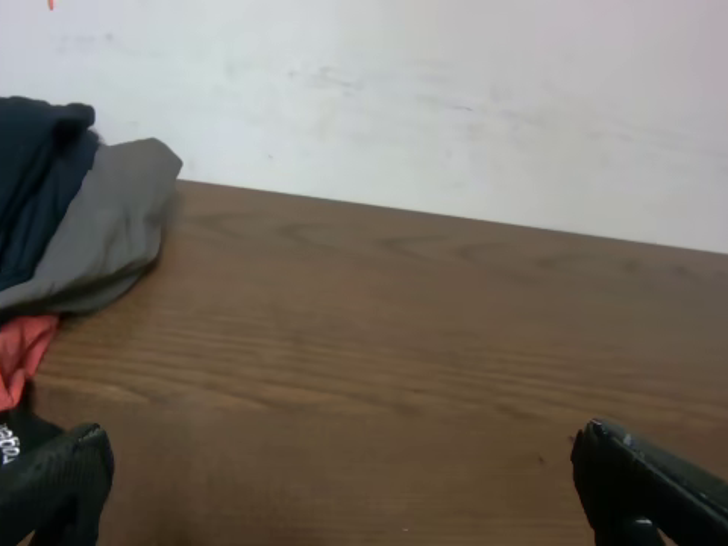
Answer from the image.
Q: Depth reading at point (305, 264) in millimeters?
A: ~481 mm
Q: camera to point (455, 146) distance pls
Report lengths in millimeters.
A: ~618 mm
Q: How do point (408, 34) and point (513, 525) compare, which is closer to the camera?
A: point (513, 525)
